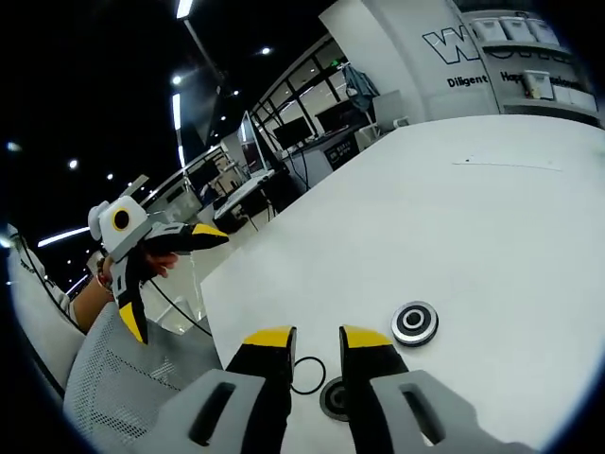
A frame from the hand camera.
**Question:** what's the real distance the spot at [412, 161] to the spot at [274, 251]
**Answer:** 16.7 inches.

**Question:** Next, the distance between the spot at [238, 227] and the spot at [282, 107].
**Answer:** 116.4 inches.

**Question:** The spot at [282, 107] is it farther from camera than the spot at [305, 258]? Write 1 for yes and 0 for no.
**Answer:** 1

